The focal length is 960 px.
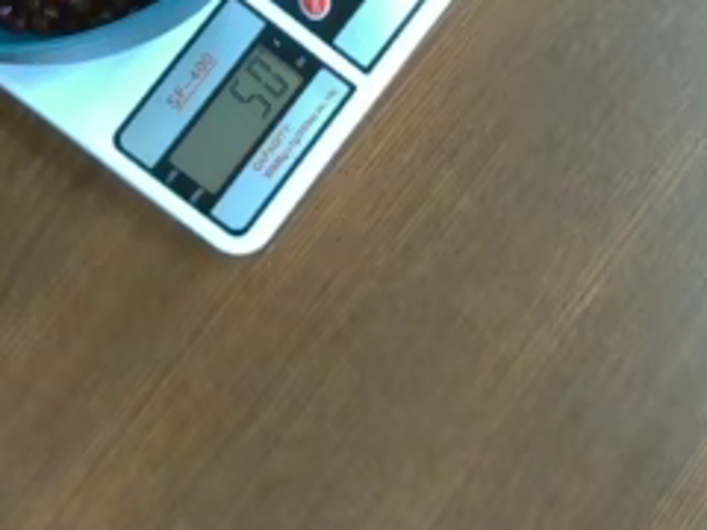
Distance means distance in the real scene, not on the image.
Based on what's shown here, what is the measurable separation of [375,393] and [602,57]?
0.15 meters

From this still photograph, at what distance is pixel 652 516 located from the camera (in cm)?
33.7

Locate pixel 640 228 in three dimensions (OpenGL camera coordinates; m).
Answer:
(0.105, 0.014, -0.348)

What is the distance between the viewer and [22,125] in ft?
1.13

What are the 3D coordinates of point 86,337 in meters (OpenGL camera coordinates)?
(-0.093, -0.025, -0.336)

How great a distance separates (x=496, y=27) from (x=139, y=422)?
0.19 m

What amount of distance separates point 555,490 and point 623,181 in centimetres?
11.4

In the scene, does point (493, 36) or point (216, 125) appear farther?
point (493, 36)

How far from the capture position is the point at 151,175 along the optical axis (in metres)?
0.33

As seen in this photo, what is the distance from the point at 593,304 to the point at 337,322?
0.09 metres

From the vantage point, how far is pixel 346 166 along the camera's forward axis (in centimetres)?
34.7

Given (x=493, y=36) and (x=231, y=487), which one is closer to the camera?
(x=231, y=487)

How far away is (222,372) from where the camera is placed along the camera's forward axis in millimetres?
337

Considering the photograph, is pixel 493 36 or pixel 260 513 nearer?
pixel 260 513

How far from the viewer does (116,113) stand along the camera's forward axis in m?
0.32

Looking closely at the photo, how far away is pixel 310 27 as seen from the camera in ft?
1.09

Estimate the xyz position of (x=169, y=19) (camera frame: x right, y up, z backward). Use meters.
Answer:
(-0.054, 0.073, -0.282)

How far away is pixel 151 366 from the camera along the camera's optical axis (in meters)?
0.34

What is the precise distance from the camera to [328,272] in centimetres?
34.2

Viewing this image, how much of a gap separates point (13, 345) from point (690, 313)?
0.24m
